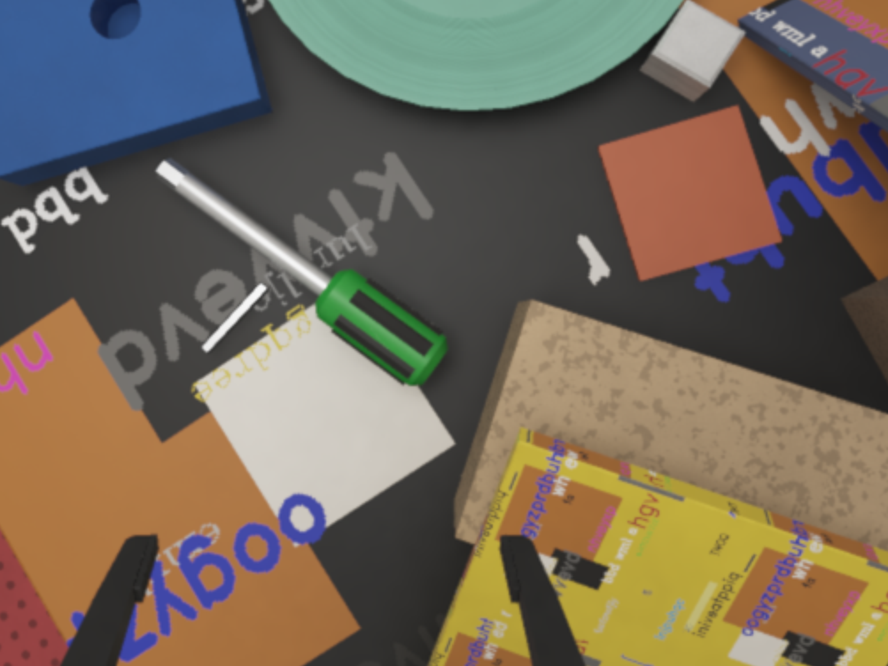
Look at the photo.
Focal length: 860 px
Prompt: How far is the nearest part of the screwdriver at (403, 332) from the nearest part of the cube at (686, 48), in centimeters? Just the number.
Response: 11.9

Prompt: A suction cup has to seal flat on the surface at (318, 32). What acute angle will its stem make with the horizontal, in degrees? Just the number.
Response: 69

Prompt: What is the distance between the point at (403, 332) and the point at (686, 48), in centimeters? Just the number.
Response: 13.7

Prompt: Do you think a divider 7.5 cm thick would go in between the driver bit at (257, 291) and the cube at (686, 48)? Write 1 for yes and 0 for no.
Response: 1

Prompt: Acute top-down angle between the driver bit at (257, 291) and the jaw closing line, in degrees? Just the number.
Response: 47

